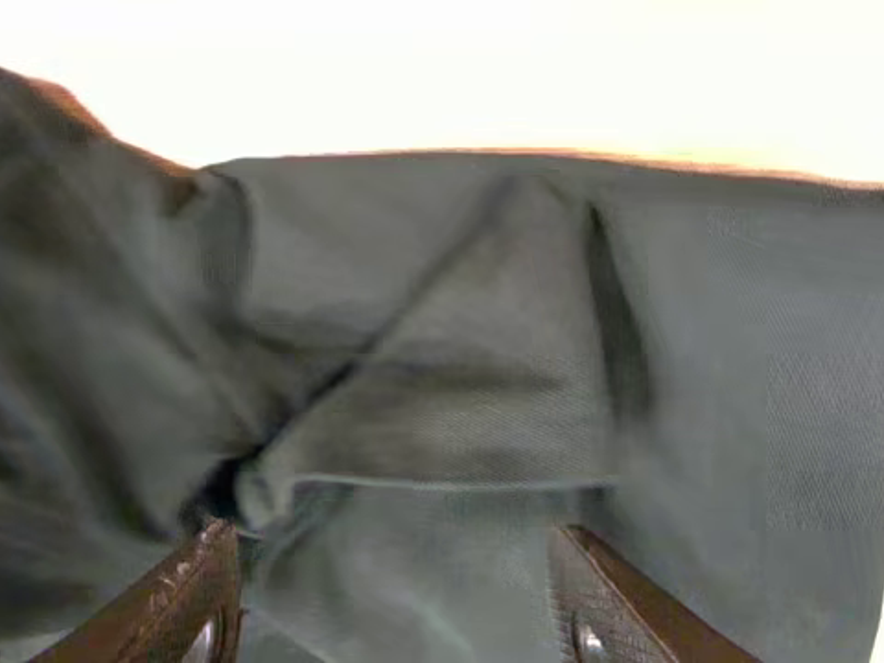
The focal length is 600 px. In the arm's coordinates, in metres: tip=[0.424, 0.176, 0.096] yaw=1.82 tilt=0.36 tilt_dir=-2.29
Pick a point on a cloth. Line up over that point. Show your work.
Cloth: pixel (402, 356)
Spot straight below the gripper: (459, 428)
Error right in the image ≈ -0.018 m
Error up in the image ≈ 0.016 m
Image right, in the arm's axes = (cos(yaw), sin(yaw)) = (cos(1.82), sin(1.82)) = (-0.247, 0.969)
Image up, in the arm's axes = (-sin(yaw), cos(yaw)) = (-0.969, -0.247)
Move = error right × image right + error up × image up = -0.018 × (-0.247, 0.969) + 0.016 × (-0.969, -0.247) = (-0.011, -0.021) m
New position = tip + move = (0.424, 0.176) + (-0.011, -0.021) = (0.413, 0.155) m
Distance to move = √((-0.011)² + (-0.021)²) = 0.024 m
Lined up before the move (within 0.02 m)? 0.024 ≥ 0.02, so no
